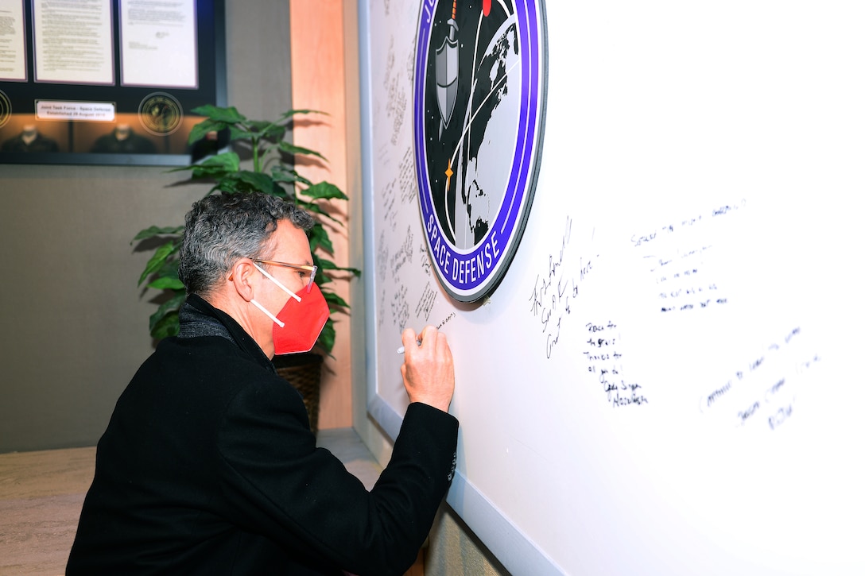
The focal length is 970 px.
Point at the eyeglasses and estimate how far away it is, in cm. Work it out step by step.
Location: (295, 267)
Edge pixels: (253, 260), (315, 276)
Apparent size = sqrt((315 - 253)^2 + (276 - 260)^2) = 64 px
Actual size ≈ 8.7 cm
Depth = focal length * actual size / apparent size = 970 * 8.7 / 64 = 131.9 cm
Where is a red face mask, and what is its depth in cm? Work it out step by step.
Location: (296, 319)
Edge pixels: (294, 353), (313, 284)
Apparent size = sqrt((313 - 294)^2 + (353 - 284)^2) = 72 px
Actual size ≈ 9.7 cm
Depth = focal length * actual size / apparent size = 970 * 9.7 / 72 = 130.7 cm
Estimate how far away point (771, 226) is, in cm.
77.0
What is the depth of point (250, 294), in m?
1.273
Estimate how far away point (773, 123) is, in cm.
76.9
